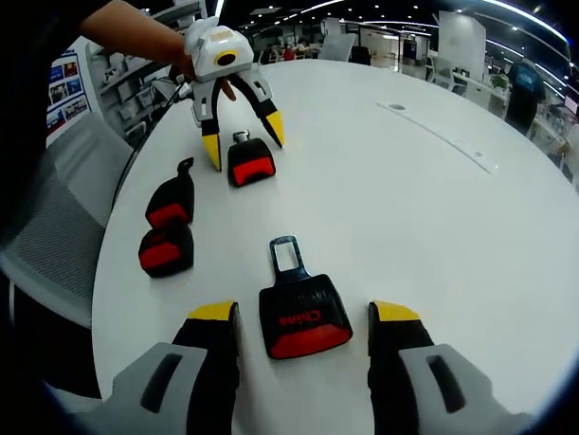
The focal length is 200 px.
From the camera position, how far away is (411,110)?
0.346m

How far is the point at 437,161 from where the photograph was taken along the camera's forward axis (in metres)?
0.214

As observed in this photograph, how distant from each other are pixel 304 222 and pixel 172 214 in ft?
0.429

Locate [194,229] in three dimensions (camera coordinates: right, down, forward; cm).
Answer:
(-9.5, 1.2, 18.5)

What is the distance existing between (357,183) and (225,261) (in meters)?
0.149

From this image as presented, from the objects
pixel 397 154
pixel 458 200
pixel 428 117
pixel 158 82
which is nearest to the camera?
pixel 458 200

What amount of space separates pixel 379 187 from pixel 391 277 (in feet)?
0.330

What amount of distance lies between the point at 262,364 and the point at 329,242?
0.341ft

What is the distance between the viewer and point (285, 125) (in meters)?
0.323

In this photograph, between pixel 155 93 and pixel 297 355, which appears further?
pixel 155 93

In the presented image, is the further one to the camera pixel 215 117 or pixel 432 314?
pixel 215 117

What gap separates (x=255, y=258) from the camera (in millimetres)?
155

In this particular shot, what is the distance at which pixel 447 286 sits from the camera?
4.37 inches

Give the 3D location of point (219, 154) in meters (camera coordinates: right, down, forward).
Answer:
(-0.092, -0.083, 0.243)

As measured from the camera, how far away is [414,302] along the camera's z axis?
11.1 cm

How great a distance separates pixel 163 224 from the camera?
17.9cm

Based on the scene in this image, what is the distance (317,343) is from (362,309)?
4.6 centimetres

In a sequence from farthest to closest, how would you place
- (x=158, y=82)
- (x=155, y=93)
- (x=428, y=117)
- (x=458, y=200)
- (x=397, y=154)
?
(x=155, y=93)
(x=158, y=82)
(x=428, y=117)
(x=397, y=154)
(x=458, y=200)

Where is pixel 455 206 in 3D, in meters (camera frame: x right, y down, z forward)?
(0.176, -0.012, 0.160)

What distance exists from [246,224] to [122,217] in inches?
8.42

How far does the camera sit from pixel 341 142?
0.260 metres

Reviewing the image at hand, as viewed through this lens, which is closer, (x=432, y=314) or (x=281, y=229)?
(x=432, y=314)

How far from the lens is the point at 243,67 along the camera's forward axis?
0.202m
